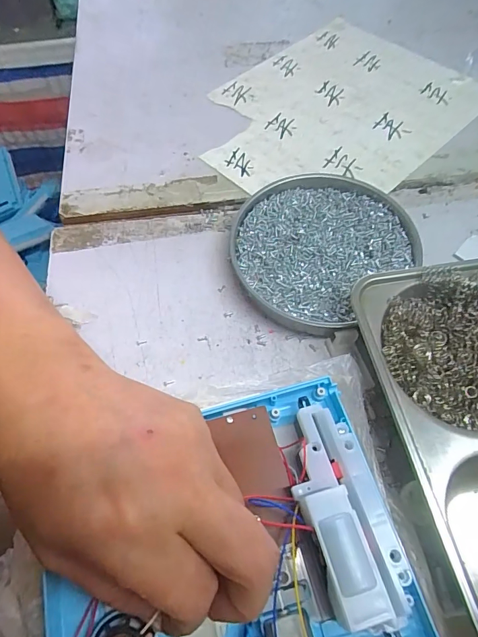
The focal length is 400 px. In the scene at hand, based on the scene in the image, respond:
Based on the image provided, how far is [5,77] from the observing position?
0.944 metres

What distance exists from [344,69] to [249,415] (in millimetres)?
397

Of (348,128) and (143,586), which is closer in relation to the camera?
(143,586)

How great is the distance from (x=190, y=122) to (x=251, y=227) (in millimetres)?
150

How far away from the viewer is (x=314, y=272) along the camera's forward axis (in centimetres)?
30.4

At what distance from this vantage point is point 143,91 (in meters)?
0.422

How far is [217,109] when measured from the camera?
40.4cm

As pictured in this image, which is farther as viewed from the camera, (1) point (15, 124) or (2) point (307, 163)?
(1) point (15, 124)

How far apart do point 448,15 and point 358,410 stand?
1.722ft

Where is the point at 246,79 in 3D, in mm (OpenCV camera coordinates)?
(7, -250, 424)

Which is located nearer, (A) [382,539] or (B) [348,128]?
(A) [382,539]

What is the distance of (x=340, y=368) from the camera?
242 mm

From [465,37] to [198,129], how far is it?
34.3 cm

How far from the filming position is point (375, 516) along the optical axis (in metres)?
0.189

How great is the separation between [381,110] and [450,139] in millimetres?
71

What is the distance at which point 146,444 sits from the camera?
0.503 ft

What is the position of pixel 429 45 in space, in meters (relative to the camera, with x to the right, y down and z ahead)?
(0.218, -0.312, 0.463)

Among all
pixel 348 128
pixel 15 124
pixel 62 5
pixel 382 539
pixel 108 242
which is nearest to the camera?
pixel 382 539

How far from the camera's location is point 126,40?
0.472 metres

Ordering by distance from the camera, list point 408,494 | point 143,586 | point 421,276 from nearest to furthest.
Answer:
point 143,586 < point 408,494 < point 421,276

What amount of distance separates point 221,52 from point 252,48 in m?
0.036

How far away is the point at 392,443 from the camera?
0.255 metres

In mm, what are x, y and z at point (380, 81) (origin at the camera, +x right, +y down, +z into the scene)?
(149, -249, 425)
